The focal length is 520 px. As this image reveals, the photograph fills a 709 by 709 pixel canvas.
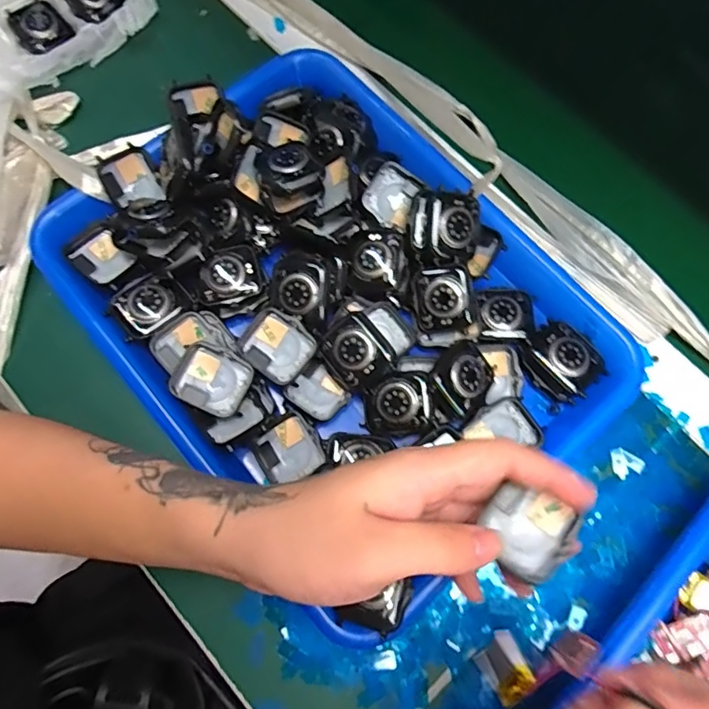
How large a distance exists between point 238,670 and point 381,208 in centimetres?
29.2

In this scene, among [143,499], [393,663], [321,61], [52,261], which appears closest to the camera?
[143,499]

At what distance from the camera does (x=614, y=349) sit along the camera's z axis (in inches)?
12.61

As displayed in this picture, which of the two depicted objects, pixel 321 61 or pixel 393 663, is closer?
pixel 393 663

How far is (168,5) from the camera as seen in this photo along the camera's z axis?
0.417 meters

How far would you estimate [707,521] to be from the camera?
0.286 m

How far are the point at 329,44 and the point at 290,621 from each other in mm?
414

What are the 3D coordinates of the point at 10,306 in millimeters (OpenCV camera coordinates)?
(-224, -32, 337)

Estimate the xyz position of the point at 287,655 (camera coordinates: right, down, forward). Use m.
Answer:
(-0.037, 0.170, 0.291)

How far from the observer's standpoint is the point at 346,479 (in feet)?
0.688

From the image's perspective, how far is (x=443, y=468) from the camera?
21.2 cm

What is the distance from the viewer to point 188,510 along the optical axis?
0.218m

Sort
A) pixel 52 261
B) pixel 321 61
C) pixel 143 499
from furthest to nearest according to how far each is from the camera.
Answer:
1. pixel 321 61
2. pixel 52 261
3. pixel 143 499

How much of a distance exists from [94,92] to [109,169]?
11.4 cm

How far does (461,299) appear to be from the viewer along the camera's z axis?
325 mm

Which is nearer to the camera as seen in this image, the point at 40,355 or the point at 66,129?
the point at 40,355

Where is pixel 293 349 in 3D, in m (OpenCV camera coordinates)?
(-0.038, -0.003, 0.324)

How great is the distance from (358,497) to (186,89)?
11.41 inches

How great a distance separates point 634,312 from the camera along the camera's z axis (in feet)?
1.140

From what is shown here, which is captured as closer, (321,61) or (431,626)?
(431,626)

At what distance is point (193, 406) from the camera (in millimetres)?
305

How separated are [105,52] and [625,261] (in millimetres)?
414

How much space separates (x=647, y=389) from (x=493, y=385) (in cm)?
10.6
